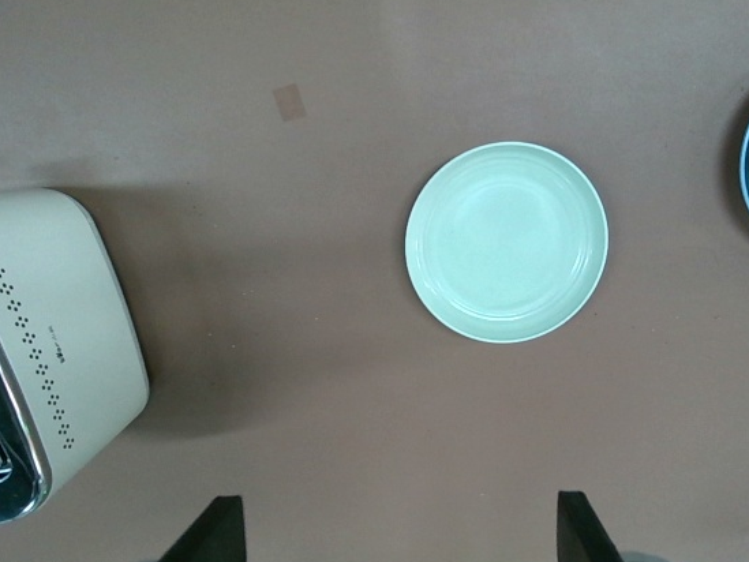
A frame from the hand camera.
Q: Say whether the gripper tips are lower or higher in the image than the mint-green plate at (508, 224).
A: Lower
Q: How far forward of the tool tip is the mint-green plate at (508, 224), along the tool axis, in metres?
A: 0.374 metres
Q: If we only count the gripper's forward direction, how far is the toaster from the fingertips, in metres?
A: 0.272 metres
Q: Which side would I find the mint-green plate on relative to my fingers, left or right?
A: Right
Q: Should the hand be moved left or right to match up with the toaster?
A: Left
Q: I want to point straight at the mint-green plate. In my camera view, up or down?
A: Up
